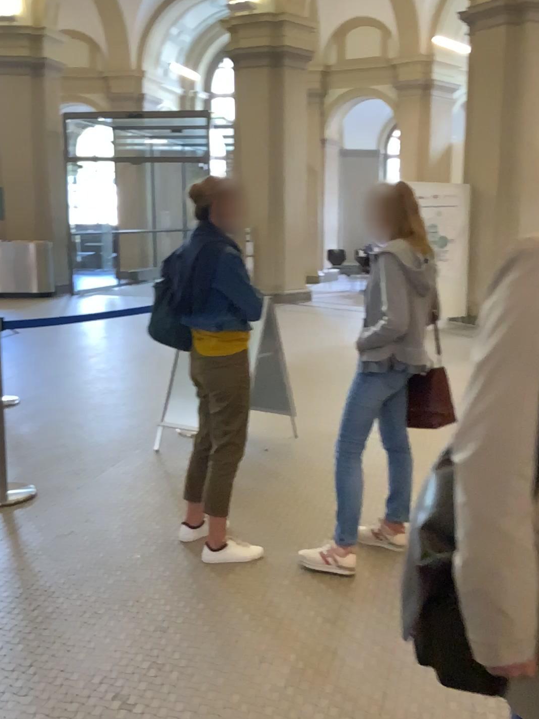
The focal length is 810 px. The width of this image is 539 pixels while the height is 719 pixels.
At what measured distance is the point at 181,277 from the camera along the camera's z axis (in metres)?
3.41

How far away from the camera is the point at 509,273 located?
1.25 m

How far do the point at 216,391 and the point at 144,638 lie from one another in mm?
1047

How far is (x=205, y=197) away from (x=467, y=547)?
8.06 ft

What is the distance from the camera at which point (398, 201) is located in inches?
130

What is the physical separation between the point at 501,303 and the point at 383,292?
204 centimetres

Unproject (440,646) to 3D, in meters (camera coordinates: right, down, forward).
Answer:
(0.29, 0.49, 1.37)

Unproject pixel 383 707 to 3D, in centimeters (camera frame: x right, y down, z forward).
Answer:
(35, 107, 250)

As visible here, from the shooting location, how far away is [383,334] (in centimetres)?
333

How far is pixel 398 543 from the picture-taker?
367cm

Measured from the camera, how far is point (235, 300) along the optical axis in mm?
3395

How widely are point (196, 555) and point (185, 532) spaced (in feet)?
0.87

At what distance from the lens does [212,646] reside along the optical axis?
2.87 metres

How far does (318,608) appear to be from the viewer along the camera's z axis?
3142 mm

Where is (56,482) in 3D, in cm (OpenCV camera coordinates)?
(-118, 68, 458)

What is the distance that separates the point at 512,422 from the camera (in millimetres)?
1155
